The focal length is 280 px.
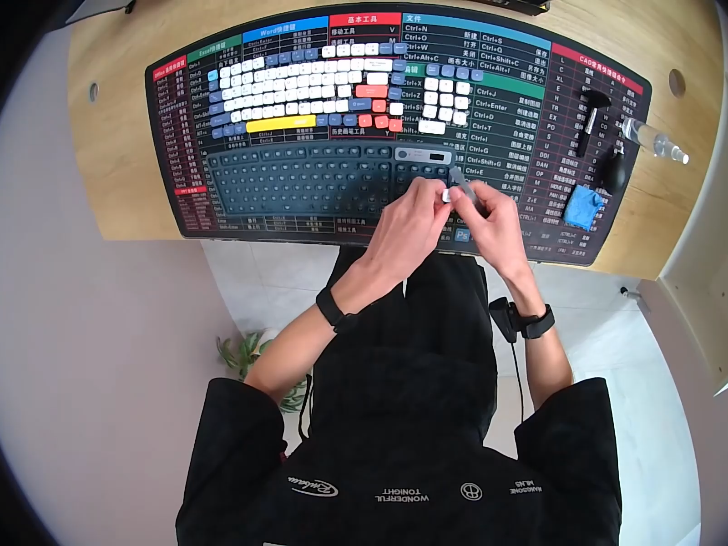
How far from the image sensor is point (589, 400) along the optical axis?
238 millimetres

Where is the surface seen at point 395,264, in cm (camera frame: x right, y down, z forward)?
(3.6, -1.0, 31.8)

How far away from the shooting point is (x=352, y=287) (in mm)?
333

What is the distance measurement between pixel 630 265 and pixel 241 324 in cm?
241.7

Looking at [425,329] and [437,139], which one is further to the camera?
[425,329]

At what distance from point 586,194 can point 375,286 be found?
1.254ft

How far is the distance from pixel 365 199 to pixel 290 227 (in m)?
0.16

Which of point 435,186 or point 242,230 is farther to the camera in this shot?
point 242,230

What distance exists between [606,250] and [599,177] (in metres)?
0.17

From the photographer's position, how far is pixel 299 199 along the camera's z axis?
43.9 cm

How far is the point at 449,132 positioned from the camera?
0.34 m

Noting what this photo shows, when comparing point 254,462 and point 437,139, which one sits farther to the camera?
point 437,139

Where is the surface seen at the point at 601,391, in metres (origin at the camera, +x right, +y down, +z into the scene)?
(0.305, 0.155, 0.238)

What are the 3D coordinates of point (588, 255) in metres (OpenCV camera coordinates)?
(0.438, -0.039, 0.416)

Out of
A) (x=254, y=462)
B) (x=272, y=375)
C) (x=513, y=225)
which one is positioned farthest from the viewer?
(x=272, y=375)

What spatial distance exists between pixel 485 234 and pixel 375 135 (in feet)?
0.68

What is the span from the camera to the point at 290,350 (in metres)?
0.34

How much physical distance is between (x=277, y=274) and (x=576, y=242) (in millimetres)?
1587

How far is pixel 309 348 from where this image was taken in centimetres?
34.2

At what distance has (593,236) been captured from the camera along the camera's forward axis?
15.27 inches

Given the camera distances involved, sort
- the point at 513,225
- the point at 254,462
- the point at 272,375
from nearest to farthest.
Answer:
the point at 254,462
the point at 513,225
the point at 272,375

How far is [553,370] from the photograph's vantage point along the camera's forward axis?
30.4cm

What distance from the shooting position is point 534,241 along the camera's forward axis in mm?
430
